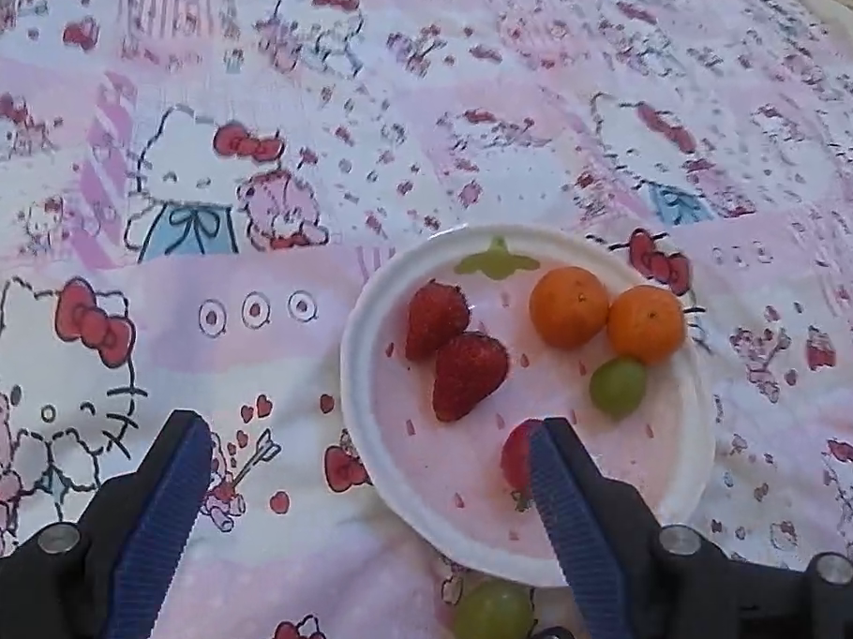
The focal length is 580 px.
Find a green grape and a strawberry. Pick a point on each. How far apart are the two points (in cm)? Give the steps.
Green grape: pixel (491, 624), depth ≈ 19.4 cm
Strawberry: pixel (475, 362), depth ≈ 26.4 cm
Difference across the image ≈ 9.7 cm
Depth difference = 26.4 − 19.4 = 7.0 cm
Distance = √(difference across the image² + depth difference²) = √(9.7² + 7.0²) = 12.0 cm
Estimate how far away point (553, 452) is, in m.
0.10
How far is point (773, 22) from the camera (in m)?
0.62
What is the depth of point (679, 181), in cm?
37.8
